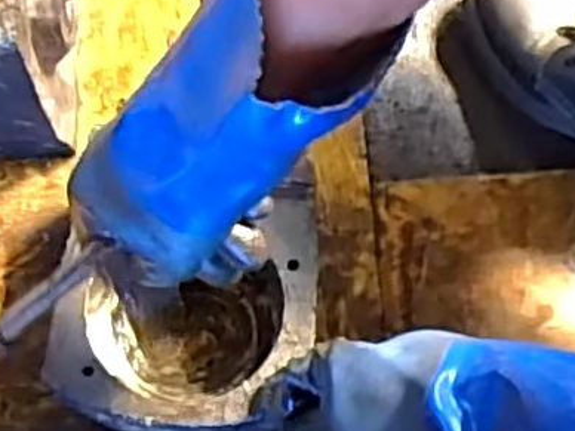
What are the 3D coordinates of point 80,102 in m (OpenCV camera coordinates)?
(-0.161, -0.088, 0.732)

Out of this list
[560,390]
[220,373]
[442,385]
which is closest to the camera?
[560,390]

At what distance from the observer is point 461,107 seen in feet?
2.451

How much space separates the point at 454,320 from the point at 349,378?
0.674ft

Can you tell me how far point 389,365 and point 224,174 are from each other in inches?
6.78

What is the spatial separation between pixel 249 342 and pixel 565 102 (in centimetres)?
28.4

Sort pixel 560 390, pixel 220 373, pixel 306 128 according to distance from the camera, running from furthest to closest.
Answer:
pixel 220 373 → pixel 560 390 → pixel 306 128

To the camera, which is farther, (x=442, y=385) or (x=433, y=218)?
(x=433, y=218)

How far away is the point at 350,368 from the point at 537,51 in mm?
329

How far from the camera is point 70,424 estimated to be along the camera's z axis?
2.105ft

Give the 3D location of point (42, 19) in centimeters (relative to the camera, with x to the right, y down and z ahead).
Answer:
(-15.6, -12.4, 59.7)

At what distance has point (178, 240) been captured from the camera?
0.411 m

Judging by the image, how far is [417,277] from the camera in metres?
0.691

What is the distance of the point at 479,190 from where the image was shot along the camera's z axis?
716mm

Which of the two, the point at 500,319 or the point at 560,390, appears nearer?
the point at 560,390

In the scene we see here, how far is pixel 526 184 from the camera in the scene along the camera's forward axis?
71.8 centimetres

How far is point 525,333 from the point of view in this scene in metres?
0.685

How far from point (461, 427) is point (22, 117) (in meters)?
0.370

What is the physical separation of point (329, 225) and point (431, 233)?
2.97 inches

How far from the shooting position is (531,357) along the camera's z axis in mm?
456

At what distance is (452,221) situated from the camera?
70.8 centimetres

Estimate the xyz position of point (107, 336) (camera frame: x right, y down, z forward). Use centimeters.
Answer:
(-12.1, 8.1, 63.6)

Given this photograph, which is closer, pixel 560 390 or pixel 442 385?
pixel 560 390
